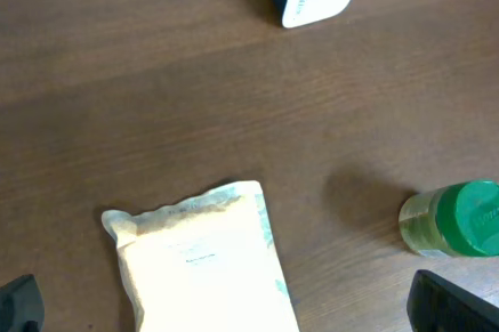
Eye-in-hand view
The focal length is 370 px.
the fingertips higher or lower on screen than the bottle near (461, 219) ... Lower
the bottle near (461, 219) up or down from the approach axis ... Down
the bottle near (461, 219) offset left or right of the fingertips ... Right by 195mm
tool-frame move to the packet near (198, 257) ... Left by 26mm, down by 146mm and forward by 185mm
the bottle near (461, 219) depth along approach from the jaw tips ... 184mm
